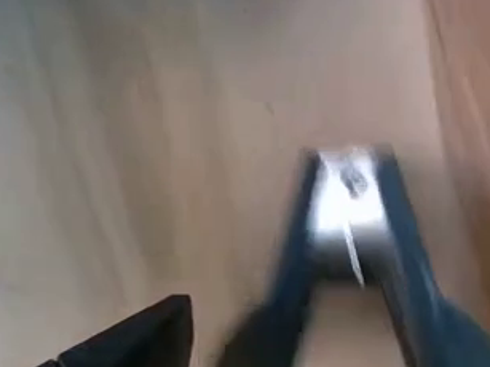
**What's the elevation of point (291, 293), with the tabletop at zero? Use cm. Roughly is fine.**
2

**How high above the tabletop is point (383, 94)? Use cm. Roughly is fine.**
0

